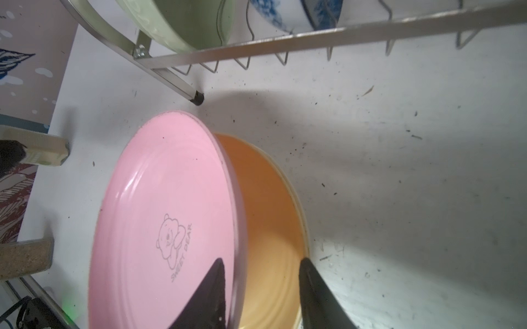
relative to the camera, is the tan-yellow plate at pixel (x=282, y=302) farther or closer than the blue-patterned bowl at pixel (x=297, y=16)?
farther
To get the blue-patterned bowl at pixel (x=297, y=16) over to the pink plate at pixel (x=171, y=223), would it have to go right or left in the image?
left
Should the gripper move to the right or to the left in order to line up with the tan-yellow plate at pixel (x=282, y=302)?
right
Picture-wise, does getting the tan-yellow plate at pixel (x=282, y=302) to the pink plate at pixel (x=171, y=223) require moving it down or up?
up
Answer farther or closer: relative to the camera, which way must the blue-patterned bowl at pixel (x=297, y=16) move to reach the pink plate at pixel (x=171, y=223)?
farther
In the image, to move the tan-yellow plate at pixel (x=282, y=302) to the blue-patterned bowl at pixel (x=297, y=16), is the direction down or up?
up
